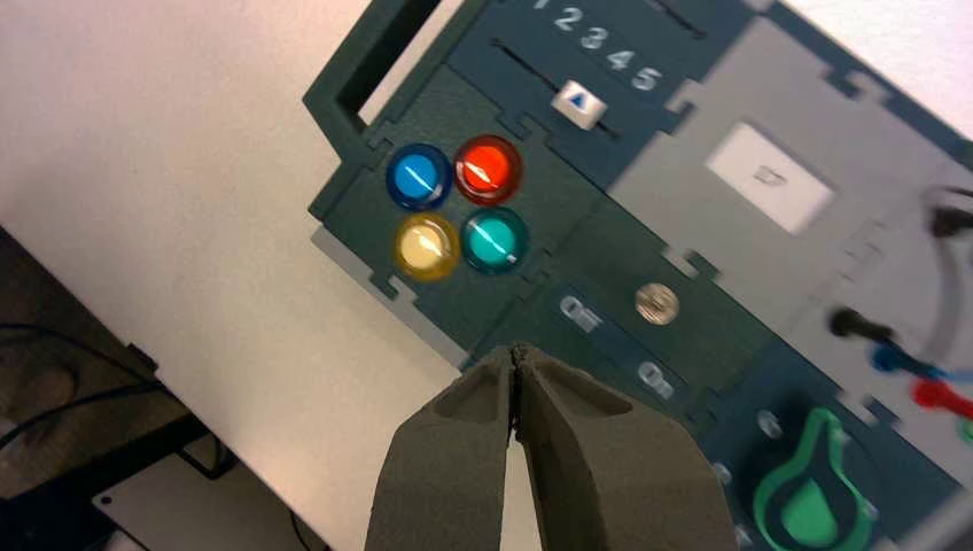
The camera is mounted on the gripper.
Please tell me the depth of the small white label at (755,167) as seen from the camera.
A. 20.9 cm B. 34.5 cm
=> A
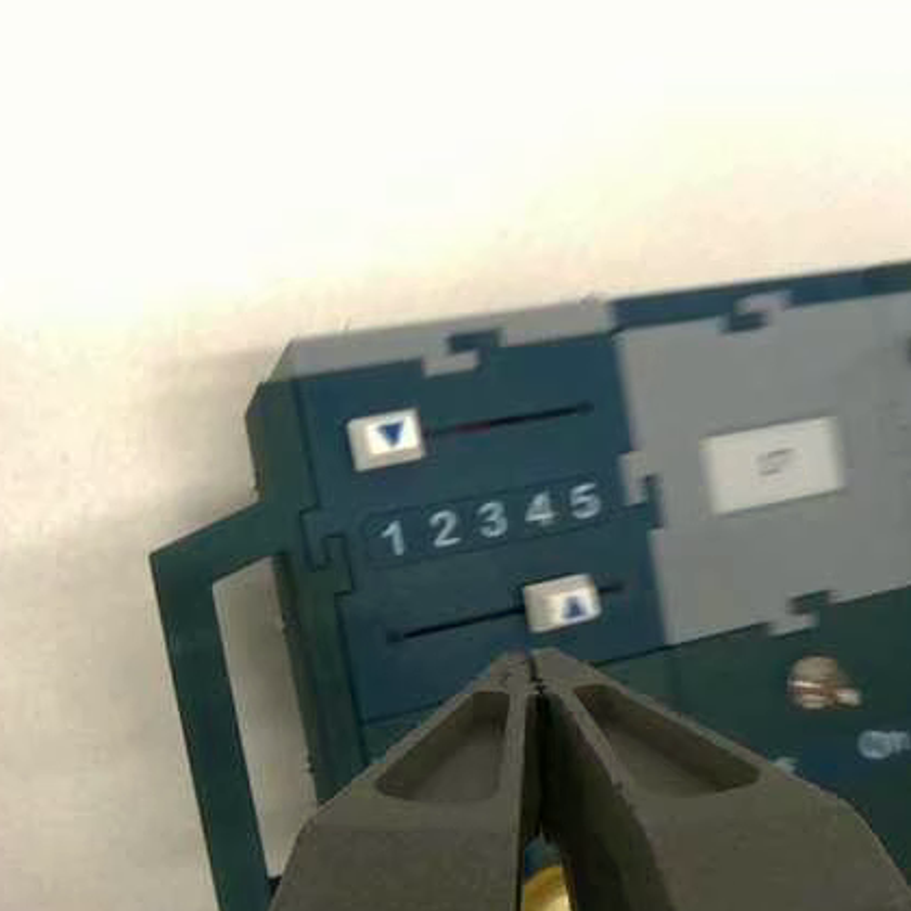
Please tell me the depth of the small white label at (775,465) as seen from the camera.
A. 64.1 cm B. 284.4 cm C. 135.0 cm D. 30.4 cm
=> D
